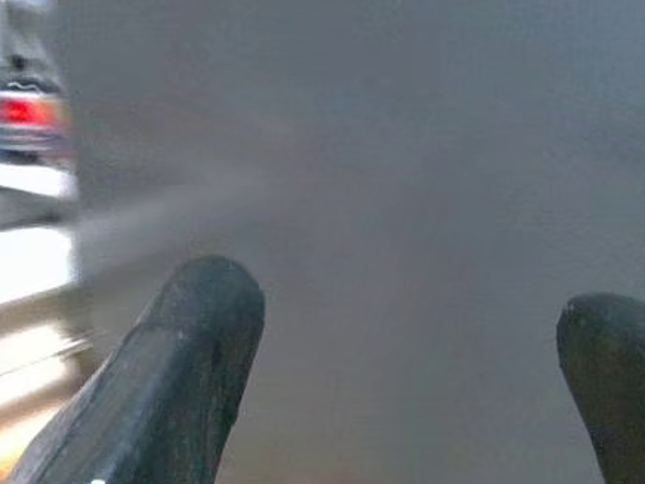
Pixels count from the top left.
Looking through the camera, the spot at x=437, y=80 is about 249 mm away.
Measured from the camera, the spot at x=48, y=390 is 473 mm away.
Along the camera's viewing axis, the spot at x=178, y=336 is 72 mm out.
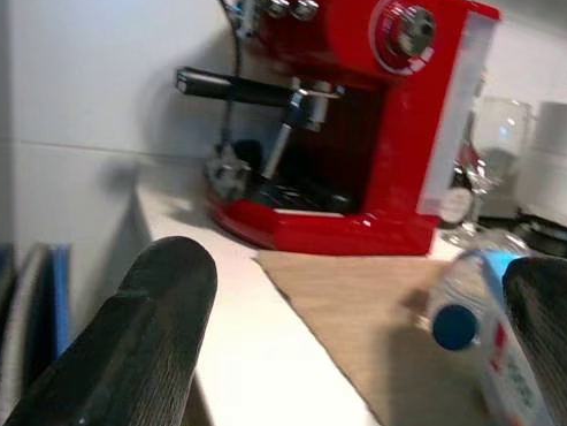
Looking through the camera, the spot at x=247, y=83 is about 483 mm away.
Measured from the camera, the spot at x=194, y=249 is 98 mm away.
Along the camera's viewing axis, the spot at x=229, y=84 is 476 mm out.
